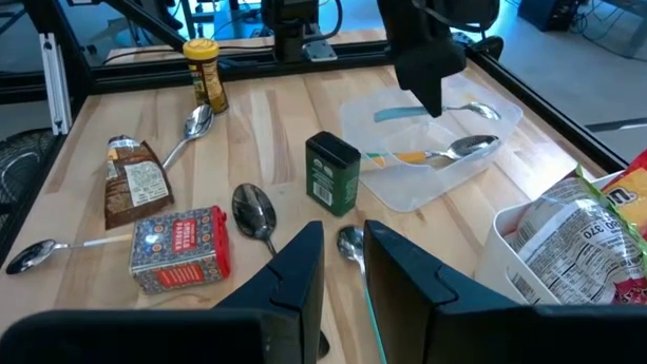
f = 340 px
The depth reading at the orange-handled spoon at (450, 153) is 0.457 m.
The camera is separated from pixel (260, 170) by 0.453 m.
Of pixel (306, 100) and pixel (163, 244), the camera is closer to pixel (163, 244).
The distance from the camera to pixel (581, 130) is 0.502 m.
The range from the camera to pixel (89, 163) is 0.456 m.
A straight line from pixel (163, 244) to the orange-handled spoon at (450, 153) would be 0.359 m long.
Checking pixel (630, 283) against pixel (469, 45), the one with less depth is pixel (630, 283).
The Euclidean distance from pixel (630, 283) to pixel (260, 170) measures 0.373 m.
